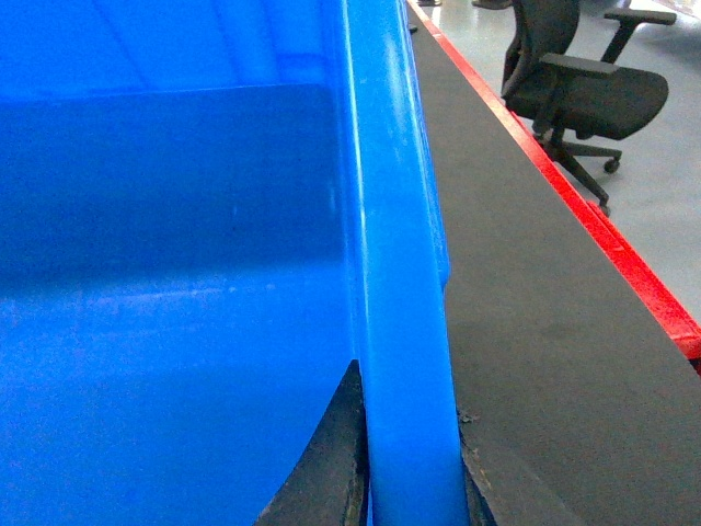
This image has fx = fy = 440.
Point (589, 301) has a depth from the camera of 45.3 cm.
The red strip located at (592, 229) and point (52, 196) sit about 55.7 cm from each other.
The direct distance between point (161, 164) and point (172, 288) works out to 7.7 cm.
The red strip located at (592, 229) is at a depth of 54.9 cm.
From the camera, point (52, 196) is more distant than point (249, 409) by 4.6 cm.
